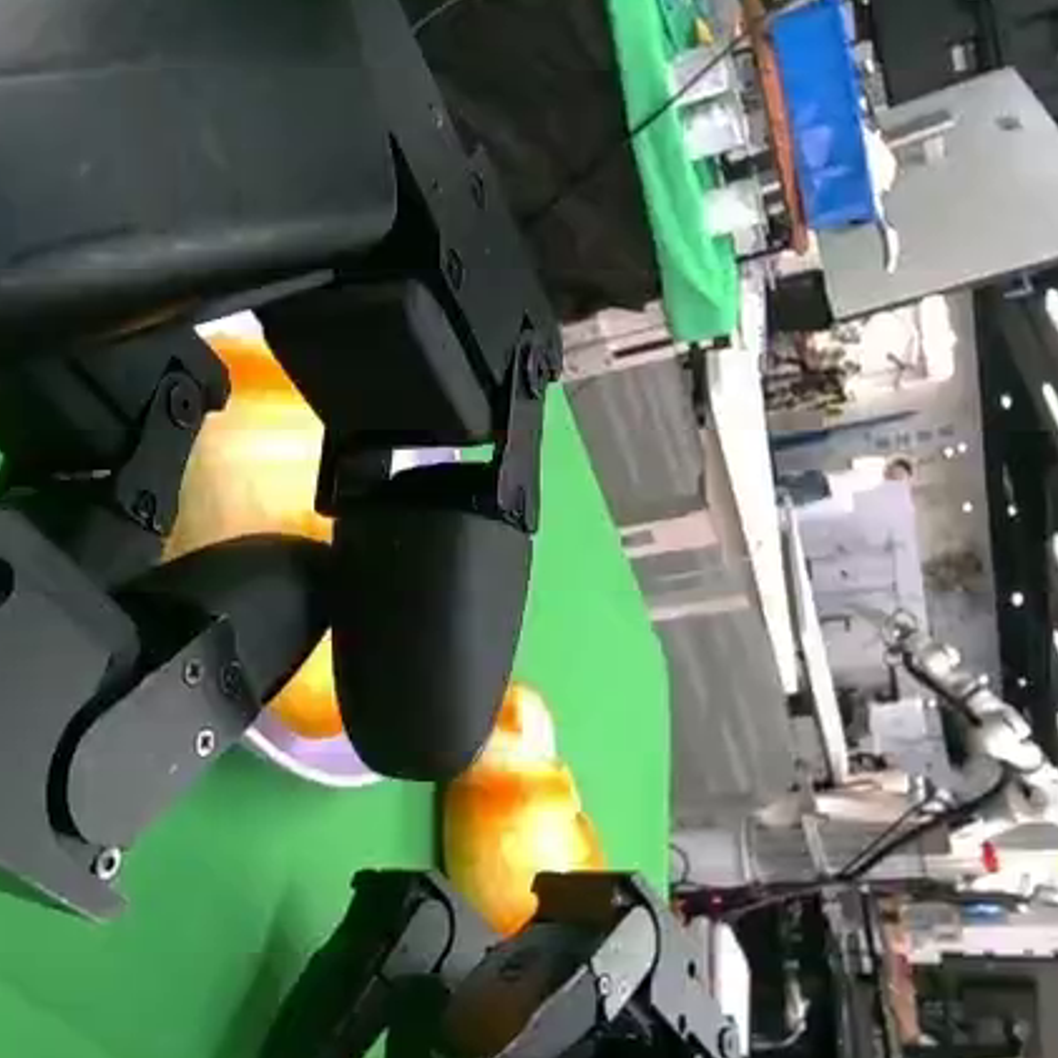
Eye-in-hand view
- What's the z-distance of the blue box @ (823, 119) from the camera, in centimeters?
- 107.4 centimeters.
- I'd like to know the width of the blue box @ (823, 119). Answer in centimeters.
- 8.0 centimeters.
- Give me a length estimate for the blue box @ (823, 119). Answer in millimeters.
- 242 millimeters.
